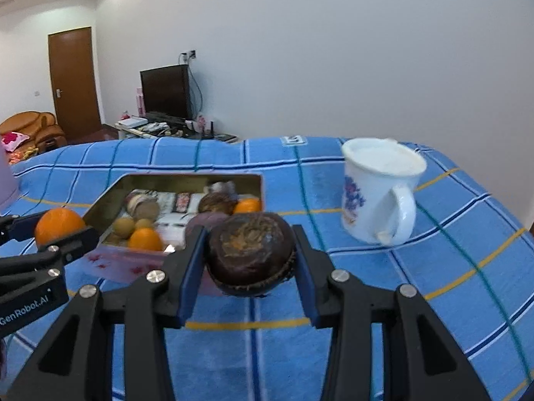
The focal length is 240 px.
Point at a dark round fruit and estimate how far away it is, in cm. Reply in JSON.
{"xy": [249, 249], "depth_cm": 9.5}
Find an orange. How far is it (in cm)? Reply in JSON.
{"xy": [147, 239], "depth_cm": 20.8}
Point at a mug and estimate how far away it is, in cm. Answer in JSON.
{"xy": [384, 171], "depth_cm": 18.9}
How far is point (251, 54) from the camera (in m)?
1.332
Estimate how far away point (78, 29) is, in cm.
290.5
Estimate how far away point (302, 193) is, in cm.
31.8
